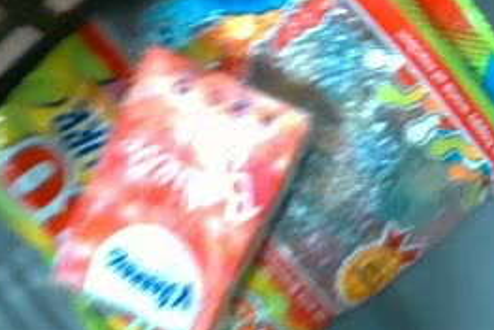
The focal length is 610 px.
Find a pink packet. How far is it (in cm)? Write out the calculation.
Position in the image: (204, 149)
Edges: (126, 312), (234, 79)
Size in the image = √((234 - 126)² + (312 - 79)²) = 257 px
Physical size ≈ 7.5 cm
Distance from the camera = focal length · physical size / size in the image = 610 · 7.5 / 257 = 17.8 cm
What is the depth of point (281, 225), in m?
0.197
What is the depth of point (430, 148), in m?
0.192
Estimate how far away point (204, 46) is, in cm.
20.0
